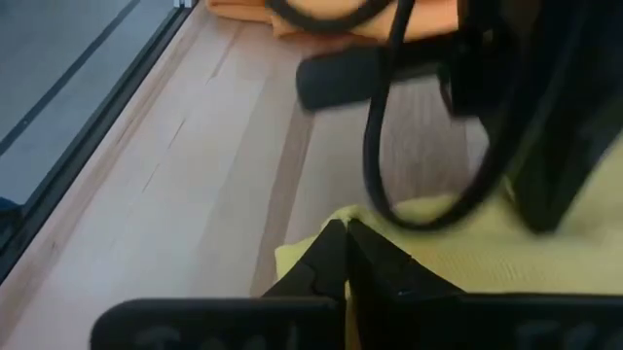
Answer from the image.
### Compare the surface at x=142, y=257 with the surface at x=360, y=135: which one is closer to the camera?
The surface at x=142, y=257.

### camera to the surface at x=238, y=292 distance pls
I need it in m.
About 0.147 m.

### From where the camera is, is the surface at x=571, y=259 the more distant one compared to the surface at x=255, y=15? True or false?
False.

